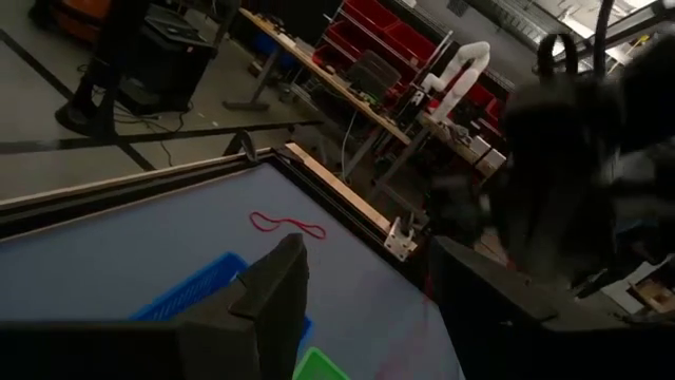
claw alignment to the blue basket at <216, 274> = left 12.9 cm / down 13.0 cm
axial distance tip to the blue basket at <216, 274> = 18.4 cm
